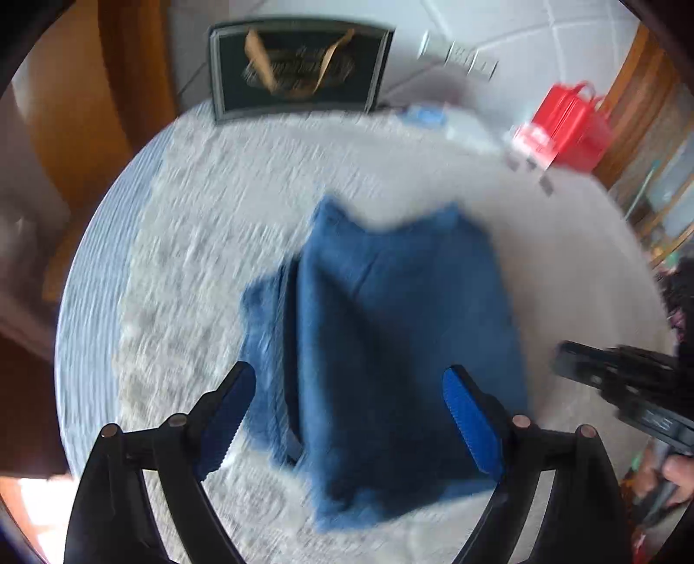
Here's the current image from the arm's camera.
In camera coordinates, the spot at (362,202) has a depth of 23.9 cm.
In camera coordinates, the black gift bag at (299,70) has a depth of 26.9 cm.
In camera coordinates, the spot at (213,388) has a depth of 16.0 cm.
